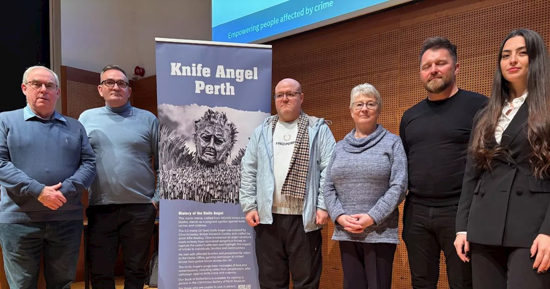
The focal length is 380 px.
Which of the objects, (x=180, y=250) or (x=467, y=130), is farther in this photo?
(x=180, y=250)

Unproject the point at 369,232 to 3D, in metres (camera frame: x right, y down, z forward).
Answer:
(0.53, 0.50, 2.12)

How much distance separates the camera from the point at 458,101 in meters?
2.08

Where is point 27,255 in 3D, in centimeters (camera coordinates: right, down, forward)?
(-159, 71, 242)

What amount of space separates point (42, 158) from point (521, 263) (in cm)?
271

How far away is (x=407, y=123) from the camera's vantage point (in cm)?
224

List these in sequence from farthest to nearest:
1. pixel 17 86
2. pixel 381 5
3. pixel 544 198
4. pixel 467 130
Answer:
1. pixel 17 86
2. pixel 381 5
3. pixel 467 130
4. pixel 544 198

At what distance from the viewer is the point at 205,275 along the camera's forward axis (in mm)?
2766

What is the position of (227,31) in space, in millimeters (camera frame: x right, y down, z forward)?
(-541, -1286, 4301)

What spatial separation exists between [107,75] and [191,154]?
858mm

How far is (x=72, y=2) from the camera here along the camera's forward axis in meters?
4.86

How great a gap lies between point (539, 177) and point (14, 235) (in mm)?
2892

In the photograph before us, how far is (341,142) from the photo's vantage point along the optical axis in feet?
7.76

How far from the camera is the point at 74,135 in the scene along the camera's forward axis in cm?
261

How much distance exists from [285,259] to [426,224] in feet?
3.15

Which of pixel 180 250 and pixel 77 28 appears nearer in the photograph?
pixel 180 250

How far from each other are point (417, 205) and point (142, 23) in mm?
4835

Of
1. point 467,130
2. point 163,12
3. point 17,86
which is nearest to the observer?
point 467,130

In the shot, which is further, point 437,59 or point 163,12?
point 163,12

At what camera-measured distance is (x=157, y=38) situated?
2852mm

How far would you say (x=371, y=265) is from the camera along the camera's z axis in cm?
212

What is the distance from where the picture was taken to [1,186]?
2447 mm

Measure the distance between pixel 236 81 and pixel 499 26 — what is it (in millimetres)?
1982
